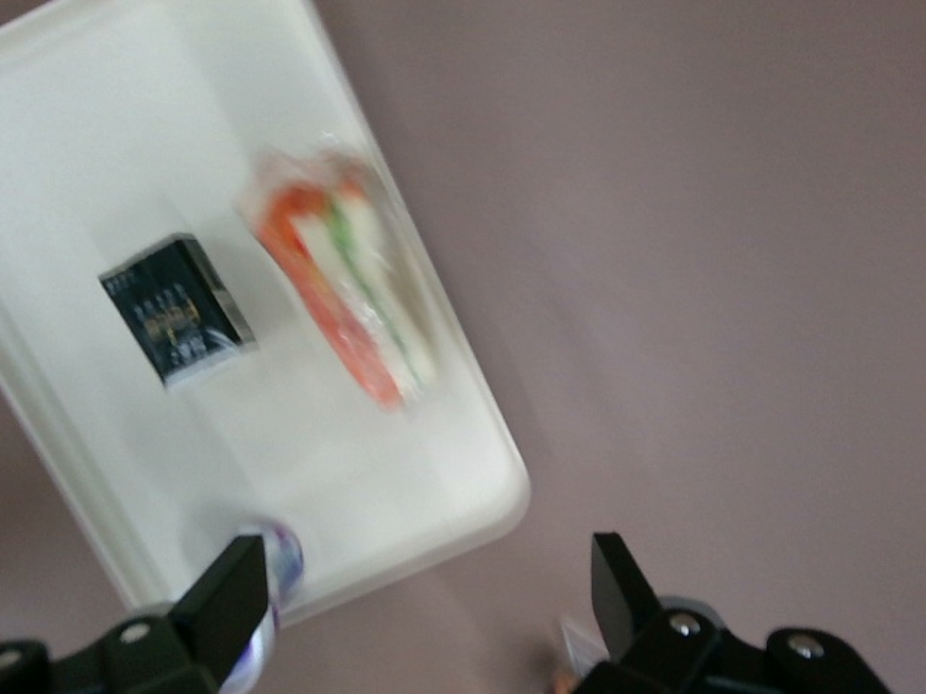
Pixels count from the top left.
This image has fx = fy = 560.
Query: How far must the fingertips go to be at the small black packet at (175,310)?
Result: 226 mm
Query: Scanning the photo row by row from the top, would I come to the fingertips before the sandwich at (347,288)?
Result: no
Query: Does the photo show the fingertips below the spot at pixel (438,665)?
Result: no
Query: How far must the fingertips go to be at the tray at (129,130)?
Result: 308 mm
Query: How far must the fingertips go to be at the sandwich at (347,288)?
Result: 149 mm
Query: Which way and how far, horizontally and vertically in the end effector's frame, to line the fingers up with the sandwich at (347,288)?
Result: 50 mm to the left / 67 mm up
